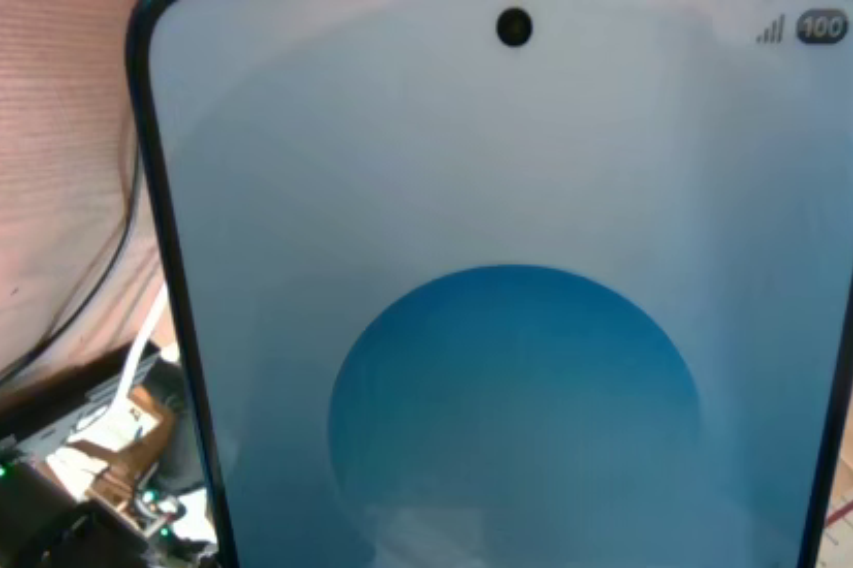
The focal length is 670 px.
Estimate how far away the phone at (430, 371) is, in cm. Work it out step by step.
True size ≈ 7.5 cm
Opposite edges: (188, 371), (851, 371)
Size in pixels = 851 - 188 = 663 px
Depth = focal length · true size / size in pixels = 670 · 7.5 / 663 = 7.6 cm
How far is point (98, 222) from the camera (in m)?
0.407
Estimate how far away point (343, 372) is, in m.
0.076
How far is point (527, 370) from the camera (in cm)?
7.6
